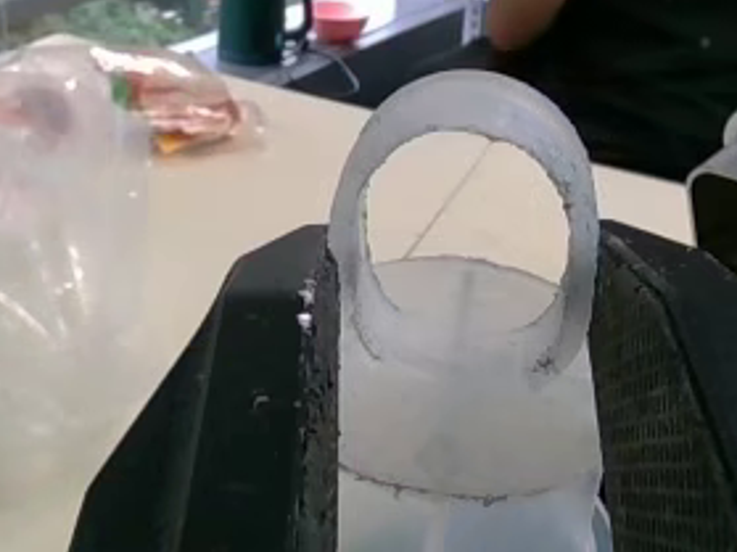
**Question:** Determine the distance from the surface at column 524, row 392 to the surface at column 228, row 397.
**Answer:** 44 mm

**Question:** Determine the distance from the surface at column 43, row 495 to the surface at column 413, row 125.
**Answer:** 325 mm

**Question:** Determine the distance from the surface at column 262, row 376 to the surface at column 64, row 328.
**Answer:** 401 mm

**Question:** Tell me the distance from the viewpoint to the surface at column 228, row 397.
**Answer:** 70 mm

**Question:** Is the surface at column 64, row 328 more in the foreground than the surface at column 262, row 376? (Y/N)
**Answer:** N

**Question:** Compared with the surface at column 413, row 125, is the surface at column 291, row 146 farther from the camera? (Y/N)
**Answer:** Y

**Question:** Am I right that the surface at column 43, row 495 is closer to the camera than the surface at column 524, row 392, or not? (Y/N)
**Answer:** N

